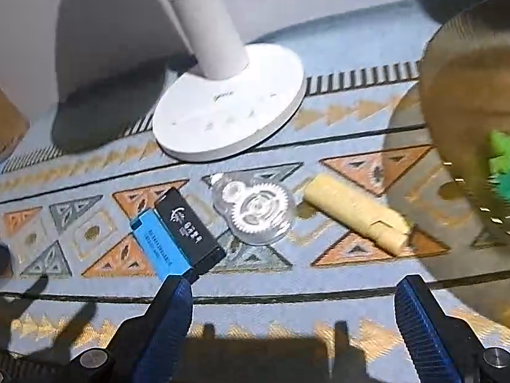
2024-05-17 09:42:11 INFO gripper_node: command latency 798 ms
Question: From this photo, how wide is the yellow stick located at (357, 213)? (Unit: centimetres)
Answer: 2.5

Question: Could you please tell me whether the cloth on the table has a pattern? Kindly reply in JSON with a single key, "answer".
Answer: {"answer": "yes"}

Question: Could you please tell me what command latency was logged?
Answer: 798 ms

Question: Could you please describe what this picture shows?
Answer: A two-fingered gripper reaches over a patterned cloth holding a blue-and-black box, a clear and silvery gear-like object, a yellow stick-shaped object and a round white base with a post.

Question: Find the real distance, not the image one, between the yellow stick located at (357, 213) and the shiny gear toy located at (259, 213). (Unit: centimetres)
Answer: 6.7

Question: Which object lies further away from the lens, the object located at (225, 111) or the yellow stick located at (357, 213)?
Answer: object located at (225, 111)

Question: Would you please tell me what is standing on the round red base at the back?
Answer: The round base is white, not red, and a white post rises from it.

